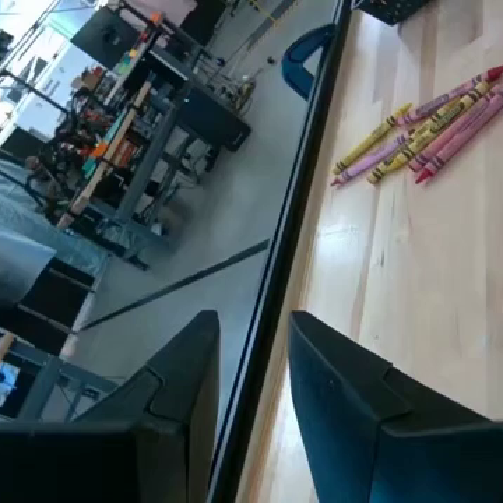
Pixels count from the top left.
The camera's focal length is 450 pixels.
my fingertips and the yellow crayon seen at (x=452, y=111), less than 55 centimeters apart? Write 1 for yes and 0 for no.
1
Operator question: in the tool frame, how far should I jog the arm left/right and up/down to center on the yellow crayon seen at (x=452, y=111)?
You'd move 0.170 meters to the right and 0.042 meters up.
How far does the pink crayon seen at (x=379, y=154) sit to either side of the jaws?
Around 0.134 meters to the right.
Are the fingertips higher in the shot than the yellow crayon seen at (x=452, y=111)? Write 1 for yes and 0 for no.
0.
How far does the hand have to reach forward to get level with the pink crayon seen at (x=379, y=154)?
0.315 meters forward.
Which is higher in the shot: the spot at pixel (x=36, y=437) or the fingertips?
In the shot, the fingertips appear higher than the spot at pixel (x=36, y=437).
